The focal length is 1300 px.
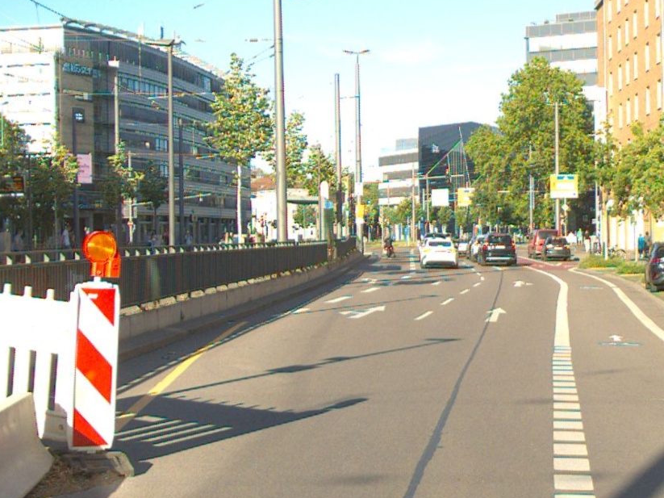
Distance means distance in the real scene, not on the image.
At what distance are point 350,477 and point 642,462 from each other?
2148mm

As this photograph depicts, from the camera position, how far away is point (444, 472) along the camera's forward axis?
8.96 m

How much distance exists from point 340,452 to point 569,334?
46.4 ft

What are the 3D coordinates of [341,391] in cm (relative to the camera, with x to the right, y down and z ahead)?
(10, 142, 1370)

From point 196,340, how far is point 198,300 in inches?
138

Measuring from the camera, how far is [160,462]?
30.3 feet

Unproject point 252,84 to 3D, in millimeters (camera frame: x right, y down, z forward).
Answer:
(-2161, -4308, 36027)

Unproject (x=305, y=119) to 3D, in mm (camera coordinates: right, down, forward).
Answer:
(-968, -4535, 48285)

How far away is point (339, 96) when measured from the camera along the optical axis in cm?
7130

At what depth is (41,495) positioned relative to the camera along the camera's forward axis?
8003mm

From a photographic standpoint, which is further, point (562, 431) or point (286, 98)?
point (286, 98)

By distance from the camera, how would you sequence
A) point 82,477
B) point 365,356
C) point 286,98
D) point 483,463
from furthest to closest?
point 286,98 → point 365,356 → point 483,463 → point 82,477

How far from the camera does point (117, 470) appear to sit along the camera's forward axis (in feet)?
28.4

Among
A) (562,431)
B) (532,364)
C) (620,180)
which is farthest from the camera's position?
(620,180)

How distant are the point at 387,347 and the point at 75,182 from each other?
128ft

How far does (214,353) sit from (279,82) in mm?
23603

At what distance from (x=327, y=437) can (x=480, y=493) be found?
251 cm

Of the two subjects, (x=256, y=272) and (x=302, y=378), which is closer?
(x=302, y=378)

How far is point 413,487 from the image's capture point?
8252mm

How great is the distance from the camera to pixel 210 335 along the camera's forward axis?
22213mm

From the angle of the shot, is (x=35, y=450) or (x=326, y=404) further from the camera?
(x=326, y=404)

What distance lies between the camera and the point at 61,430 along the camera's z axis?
9063mm

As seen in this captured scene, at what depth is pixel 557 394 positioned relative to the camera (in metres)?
13.4
